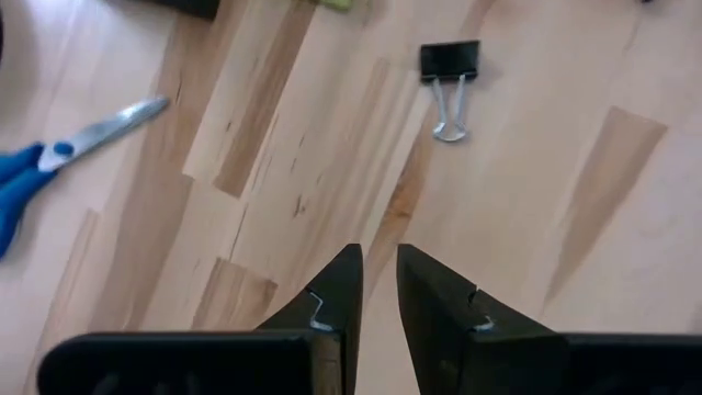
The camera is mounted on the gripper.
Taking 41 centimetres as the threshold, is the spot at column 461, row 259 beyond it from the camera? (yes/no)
no
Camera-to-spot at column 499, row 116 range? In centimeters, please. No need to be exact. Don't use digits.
twenty centimetres
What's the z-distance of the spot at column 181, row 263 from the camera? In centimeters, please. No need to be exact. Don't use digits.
twenty-three centimetres
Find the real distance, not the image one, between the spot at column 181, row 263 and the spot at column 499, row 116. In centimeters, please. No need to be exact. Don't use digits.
twenty-two centimetres
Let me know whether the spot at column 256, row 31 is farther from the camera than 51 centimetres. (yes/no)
no
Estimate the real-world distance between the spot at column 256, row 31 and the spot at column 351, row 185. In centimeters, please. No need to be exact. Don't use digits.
twelve centimetres
